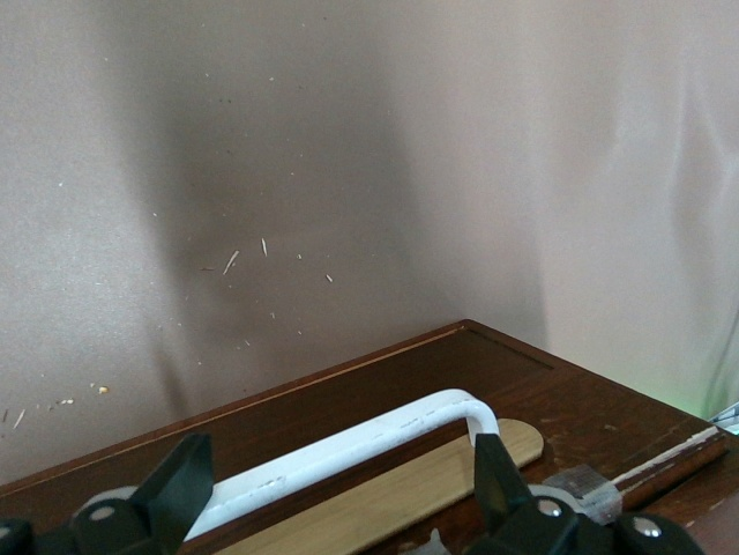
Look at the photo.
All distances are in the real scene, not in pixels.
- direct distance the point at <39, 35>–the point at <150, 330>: 16.2 cm
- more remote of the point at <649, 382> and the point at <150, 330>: the point at <649, 382>
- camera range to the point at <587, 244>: 39.1 cm
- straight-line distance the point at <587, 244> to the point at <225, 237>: 30.2 cm
